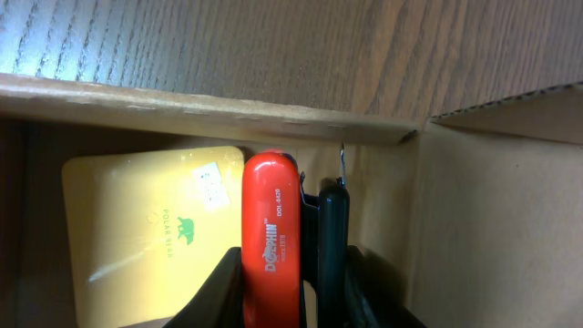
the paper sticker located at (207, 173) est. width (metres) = 0.01
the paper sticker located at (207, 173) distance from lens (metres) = 0.14
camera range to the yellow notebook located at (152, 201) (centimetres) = 14
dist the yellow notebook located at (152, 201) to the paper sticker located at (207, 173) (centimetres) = 3
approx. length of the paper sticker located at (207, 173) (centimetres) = 2
